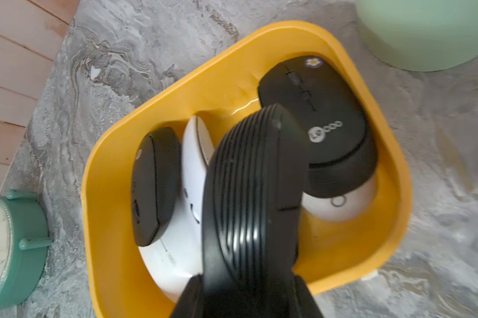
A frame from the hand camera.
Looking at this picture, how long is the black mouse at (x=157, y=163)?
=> Roughly 3.5 inches
